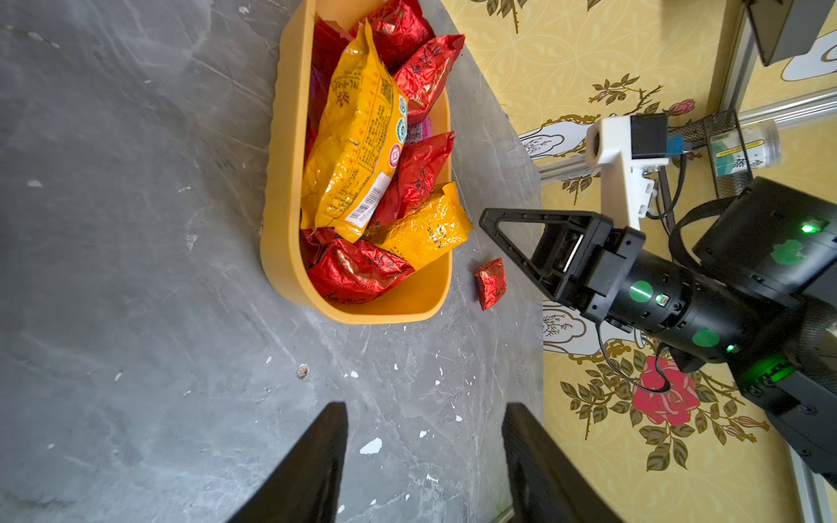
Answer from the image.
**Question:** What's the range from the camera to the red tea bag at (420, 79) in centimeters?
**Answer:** roughly 23.7 cm

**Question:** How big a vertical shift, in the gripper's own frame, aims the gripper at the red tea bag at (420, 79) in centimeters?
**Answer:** 10.0 cm up

